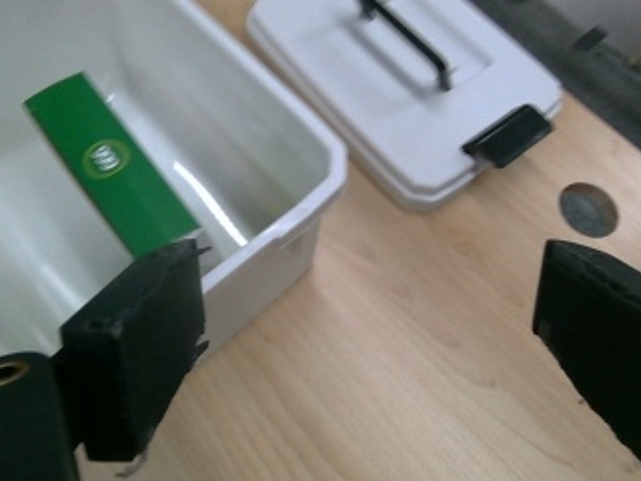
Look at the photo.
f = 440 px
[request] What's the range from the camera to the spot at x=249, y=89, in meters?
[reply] It's about 0.221 meters away.
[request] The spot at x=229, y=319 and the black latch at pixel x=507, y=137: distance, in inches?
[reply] roughly 9.1 inches
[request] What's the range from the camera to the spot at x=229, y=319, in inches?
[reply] The spot at x=229, y=319 sits about 9.8 inches away.
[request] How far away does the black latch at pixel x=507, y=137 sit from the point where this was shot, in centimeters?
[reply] 30.9 centimeters.
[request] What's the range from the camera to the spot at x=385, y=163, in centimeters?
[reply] The depth is 31.4 centimeters.
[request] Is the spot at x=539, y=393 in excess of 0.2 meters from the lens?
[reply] yes
